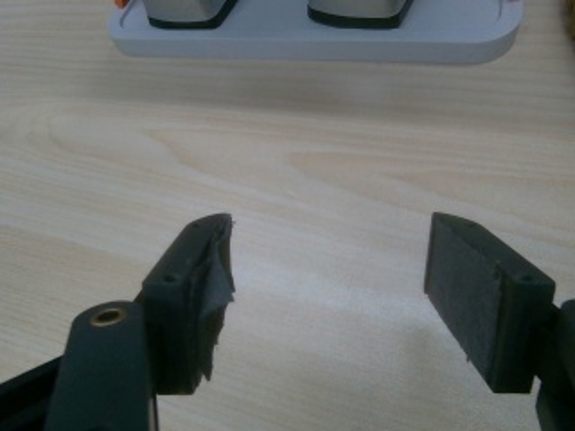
Comparing how far the spot at 202,275 and the spot at 561,36 are from the camera, the farther is the spot at 561,36.
The estimated depth of the spot at 534,212 from the camera is 14 cm.
In this image, the depth of the spot at 545,404 is roughly 7 cm.
From the viewpoint of this photo, the spot at 115,336 is 6 cm away.
The spot at 387,374 sits 13 cm from the camera.
From the lens, the spot at 335,155 is about 18 cm away.
